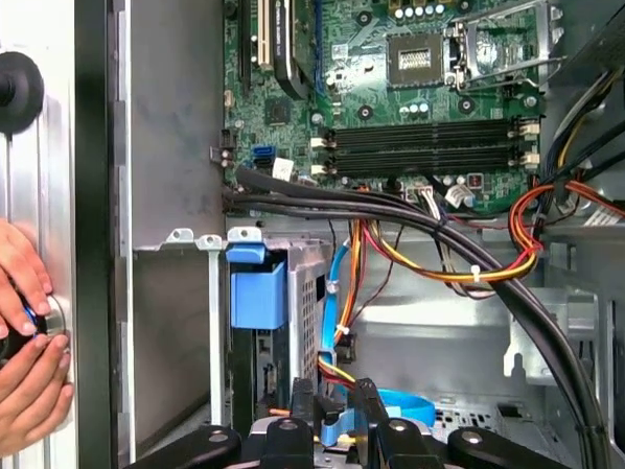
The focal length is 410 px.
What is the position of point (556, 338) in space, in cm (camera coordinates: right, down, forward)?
(11.7, 5.0, 19.8)

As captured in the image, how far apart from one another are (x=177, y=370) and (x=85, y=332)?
0.092 m

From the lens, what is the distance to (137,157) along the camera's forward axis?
24.4 cm

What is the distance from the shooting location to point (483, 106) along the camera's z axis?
0.991 ft

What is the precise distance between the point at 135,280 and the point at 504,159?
259mm

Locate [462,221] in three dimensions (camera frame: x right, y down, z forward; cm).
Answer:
(11.1, -0.9, 30.5)

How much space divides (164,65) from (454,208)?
224 millimetres

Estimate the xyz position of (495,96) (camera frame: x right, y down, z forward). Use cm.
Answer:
(13.4, -10.1, 30.0)

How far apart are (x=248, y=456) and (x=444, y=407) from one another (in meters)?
0.259

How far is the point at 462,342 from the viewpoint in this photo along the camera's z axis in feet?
1.055

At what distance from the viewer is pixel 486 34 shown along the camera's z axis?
300mm

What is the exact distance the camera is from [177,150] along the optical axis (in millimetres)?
287

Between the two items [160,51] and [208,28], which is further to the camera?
[208,28]

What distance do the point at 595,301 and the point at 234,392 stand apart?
0.188m

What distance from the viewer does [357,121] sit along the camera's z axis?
32.4cm

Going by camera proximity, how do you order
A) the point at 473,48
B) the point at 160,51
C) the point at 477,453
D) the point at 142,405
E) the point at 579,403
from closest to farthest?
the point at 477,453, the point at 579,403, the point at 142,405, the point at 160,51, the point at 473,48

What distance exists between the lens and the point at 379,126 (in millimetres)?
316

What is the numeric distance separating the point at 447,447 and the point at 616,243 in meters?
0.147

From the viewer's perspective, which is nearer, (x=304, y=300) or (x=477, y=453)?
(x=477, y=453)

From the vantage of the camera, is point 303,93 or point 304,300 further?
point 303,93

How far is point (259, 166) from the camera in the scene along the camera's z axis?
336 millimetres

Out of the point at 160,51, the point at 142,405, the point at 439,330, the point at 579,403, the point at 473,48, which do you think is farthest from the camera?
the point at 439,330

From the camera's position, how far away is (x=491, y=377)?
31.7cm
